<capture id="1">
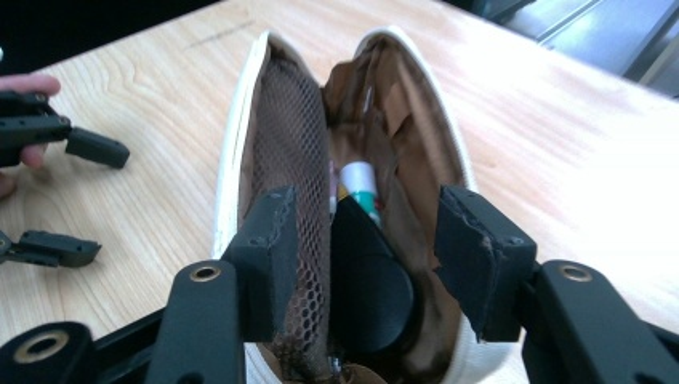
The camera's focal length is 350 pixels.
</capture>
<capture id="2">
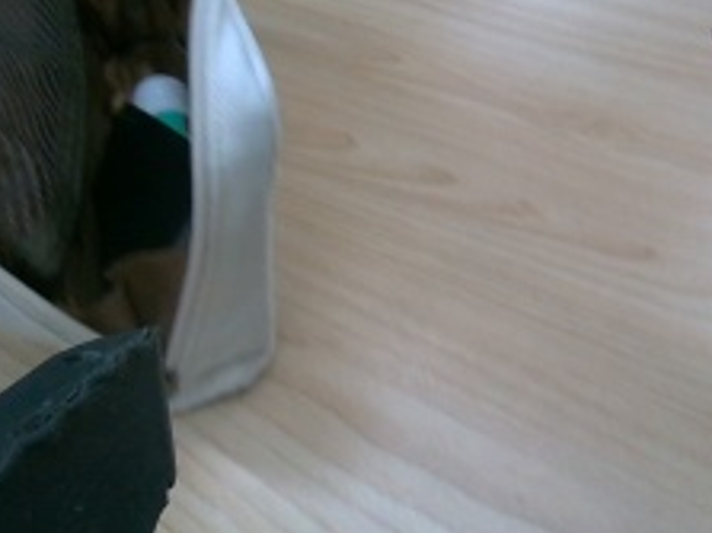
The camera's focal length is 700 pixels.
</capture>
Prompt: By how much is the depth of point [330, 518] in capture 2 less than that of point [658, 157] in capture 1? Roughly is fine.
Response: 8 centimeters

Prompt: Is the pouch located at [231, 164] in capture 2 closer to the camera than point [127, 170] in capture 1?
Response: yes

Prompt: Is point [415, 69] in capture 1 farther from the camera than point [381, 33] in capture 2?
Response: no

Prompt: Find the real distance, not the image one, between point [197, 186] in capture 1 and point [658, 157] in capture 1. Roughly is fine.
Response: around 36 centimeters

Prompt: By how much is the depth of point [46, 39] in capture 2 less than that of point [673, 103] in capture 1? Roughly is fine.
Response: 8 centimeters

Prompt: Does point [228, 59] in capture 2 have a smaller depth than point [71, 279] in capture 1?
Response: yes

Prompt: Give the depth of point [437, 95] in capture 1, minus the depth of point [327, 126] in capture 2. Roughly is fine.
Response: -16 centimeters

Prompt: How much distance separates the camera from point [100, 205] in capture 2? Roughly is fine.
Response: around 23 centimeters

